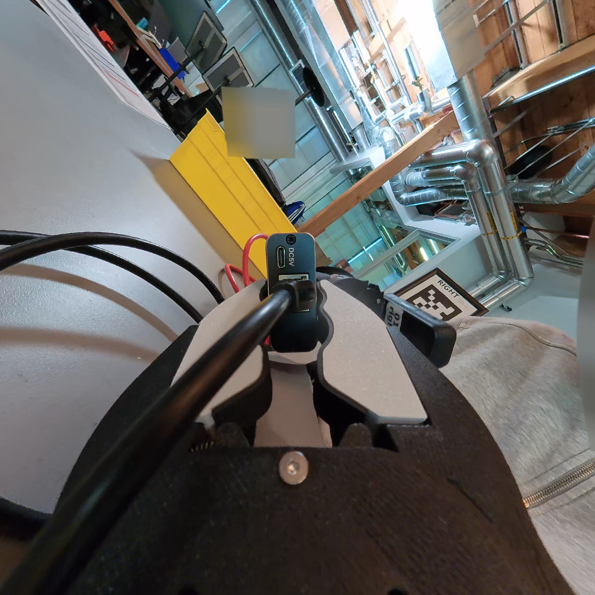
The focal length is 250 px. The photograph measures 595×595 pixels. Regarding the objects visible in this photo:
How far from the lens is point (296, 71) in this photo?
4861 mm

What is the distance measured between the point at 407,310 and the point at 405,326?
17 mm

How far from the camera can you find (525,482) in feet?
0.78

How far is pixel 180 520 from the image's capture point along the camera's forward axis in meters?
0.04

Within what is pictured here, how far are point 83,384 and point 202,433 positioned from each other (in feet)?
0.25

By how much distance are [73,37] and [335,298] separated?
1.983 ft

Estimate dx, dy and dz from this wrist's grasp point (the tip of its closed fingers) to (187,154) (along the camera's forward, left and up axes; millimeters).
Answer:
(272, 181, 229)

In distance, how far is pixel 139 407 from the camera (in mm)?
65

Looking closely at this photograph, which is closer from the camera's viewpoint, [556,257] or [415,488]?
[415,488]

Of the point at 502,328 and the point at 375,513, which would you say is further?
the point at 502,328

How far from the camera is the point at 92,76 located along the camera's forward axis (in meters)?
0.35

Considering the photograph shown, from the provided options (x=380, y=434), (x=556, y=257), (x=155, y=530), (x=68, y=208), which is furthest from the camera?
(x=556, y=257)

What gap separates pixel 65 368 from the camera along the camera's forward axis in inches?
3.96

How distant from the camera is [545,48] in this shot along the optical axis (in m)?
2.17

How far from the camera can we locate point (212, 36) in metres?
1.91

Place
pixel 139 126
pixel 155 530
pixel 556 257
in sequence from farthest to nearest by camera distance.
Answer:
pixel 556 257, pixel 139 126, pixel 155 530

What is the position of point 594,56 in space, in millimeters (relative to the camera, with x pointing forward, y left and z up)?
(1664, -1982, 1606)

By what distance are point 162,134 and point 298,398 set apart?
0.56m

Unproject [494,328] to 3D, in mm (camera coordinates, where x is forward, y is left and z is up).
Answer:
(375, -296, -47)

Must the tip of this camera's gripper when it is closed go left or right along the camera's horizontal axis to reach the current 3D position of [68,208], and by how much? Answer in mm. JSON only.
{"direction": "left", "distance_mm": 142}

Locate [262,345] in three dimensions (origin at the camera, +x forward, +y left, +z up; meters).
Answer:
(0.083, 0.012, -0.016)

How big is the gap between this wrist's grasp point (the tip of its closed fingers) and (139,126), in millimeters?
448

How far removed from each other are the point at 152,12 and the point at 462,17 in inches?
117.14

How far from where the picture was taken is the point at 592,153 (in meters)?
1.66

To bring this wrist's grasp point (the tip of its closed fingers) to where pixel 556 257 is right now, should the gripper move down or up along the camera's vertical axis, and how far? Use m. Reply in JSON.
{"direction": "up", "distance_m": 0.415}

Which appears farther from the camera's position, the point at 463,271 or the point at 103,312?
the point at 463,271

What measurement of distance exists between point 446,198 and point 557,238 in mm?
1228
